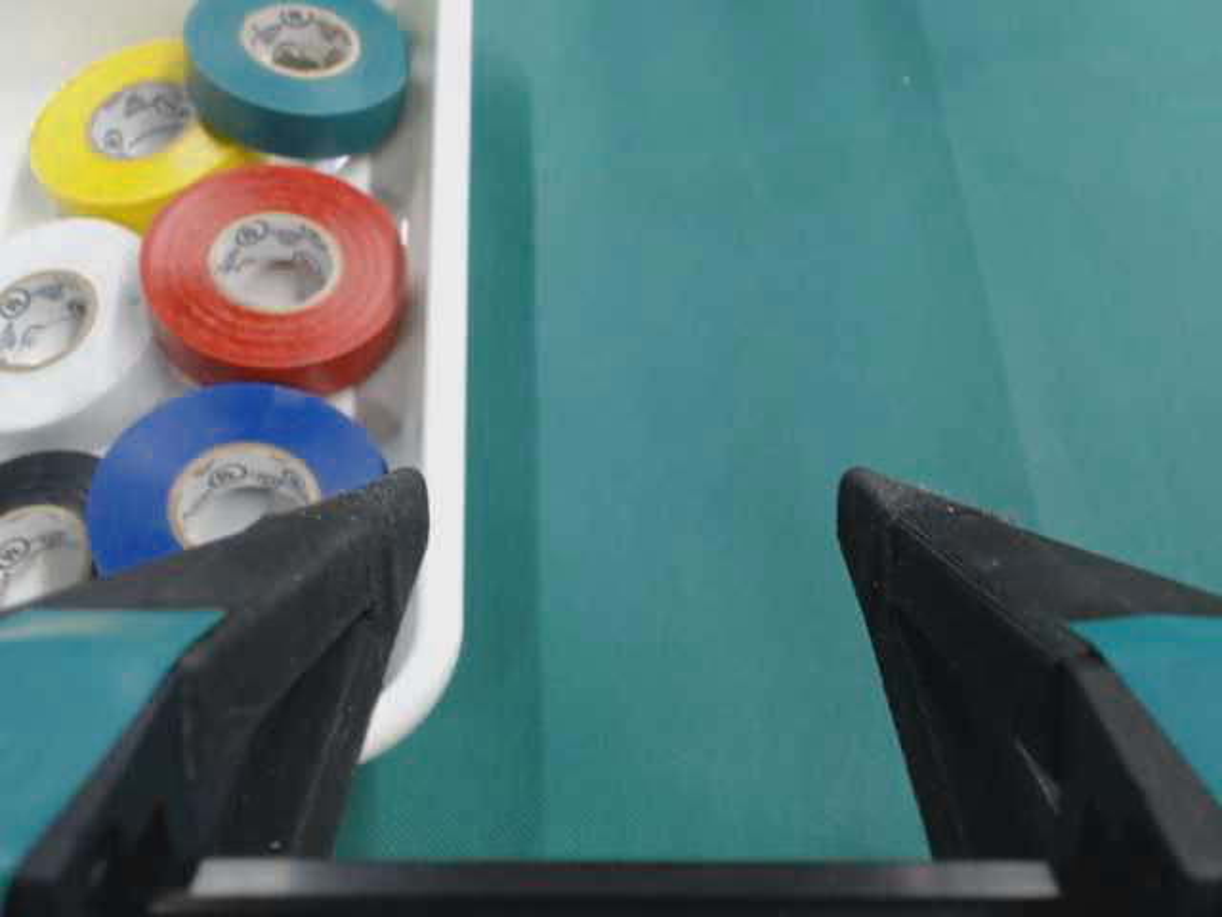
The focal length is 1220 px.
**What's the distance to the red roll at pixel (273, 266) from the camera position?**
Its depth is about 0.371 m.

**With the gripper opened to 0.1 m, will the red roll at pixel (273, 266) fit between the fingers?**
Yes.

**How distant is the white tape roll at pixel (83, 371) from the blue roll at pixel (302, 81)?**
Close to 0.112 m.

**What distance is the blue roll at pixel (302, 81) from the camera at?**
0.377 m or so.

